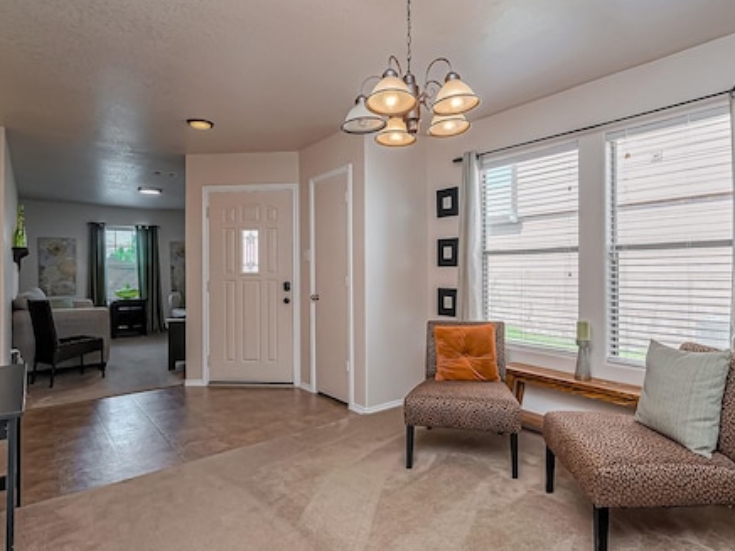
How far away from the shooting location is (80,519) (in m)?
2.32

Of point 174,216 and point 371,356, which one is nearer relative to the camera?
point 371,356

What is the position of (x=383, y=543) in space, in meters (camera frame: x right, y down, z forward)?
(0.08, 1.15, 2.04)

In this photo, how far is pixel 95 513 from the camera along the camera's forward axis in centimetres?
238

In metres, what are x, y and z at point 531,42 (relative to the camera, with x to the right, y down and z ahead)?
(0.89, -1.25, 2.49)

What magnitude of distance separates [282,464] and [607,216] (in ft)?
8.41

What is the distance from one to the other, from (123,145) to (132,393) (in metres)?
2.36

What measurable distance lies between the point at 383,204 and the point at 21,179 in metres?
5.20

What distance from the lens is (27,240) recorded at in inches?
326

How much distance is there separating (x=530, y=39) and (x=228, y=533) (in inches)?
112

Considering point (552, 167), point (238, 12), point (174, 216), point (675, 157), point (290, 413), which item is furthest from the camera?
point (174, 216)

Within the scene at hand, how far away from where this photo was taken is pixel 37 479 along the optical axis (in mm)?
2774

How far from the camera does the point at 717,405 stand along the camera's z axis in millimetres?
1947

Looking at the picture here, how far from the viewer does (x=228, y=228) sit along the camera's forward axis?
4.91m

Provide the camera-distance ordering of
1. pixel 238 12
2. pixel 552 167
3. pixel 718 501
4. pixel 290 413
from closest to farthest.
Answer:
pixel 718 501 → pixel 238 12 → pixel 552 167 → pixel 290 413

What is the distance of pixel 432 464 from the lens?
284 centimetres

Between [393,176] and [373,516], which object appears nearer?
[373,516]

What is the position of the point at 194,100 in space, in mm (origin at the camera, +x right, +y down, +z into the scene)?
(-1194, -1224, 3364)

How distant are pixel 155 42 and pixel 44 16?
0.47 meters

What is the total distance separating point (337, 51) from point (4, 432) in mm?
2244

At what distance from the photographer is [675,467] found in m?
1.82

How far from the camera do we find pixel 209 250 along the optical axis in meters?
4.94
